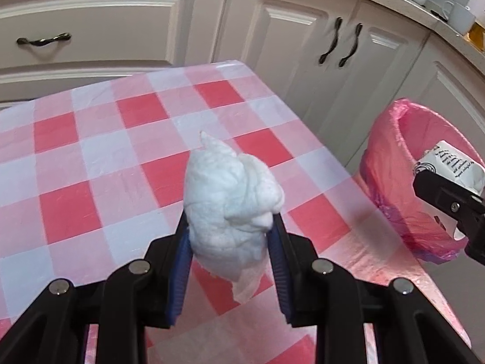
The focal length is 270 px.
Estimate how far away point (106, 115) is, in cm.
31.1
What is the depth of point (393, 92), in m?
0.745
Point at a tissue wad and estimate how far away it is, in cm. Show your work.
Location: (233, 194)
Edges: (184, 207), (268, 230)
Span in the image = √((268 − 184)² + (230 − 207)²) = 87 px
True span ≈ 3.6 cm
Depth = focal length × true span ÷ span in the image = 270 × 3.6 ÷ 87 = 11.2 cm
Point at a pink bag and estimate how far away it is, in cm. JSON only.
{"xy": [408, 128], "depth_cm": 40.0}
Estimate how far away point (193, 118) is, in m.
0.339
